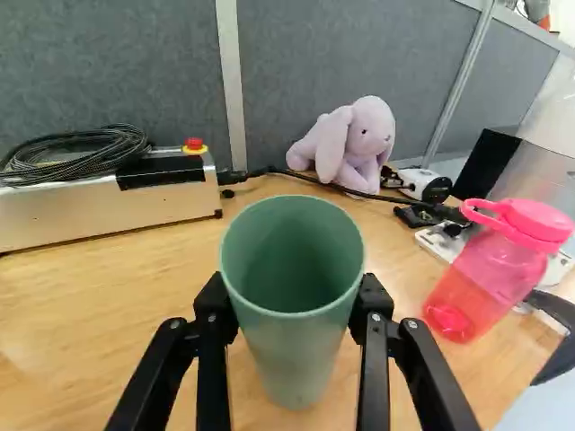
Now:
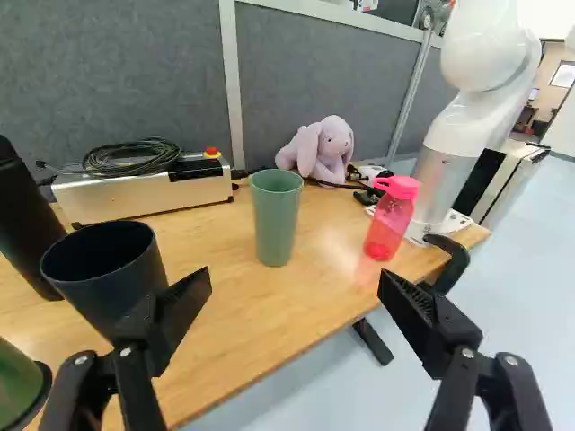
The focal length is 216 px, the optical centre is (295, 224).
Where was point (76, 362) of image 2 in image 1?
on the gripper
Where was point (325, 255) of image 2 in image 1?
hidden
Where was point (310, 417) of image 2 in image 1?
out of view
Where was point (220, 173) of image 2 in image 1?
[200, 178]
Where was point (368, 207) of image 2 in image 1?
[419, 233]
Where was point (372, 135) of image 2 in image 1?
[410, 128]
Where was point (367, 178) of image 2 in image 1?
[412, 186]
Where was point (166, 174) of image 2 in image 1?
[113, 179]
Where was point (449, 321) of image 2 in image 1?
moved
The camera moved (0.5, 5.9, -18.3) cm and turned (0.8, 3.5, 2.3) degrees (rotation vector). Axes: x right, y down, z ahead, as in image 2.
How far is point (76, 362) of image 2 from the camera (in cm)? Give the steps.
Match in image 1: it moves with the camera, so can't triangulate
Depth ~ 9.7 cm
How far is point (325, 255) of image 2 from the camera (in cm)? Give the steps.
Match in image 1: hidden, so can't triangulate
Depth ~ 44.8 cm
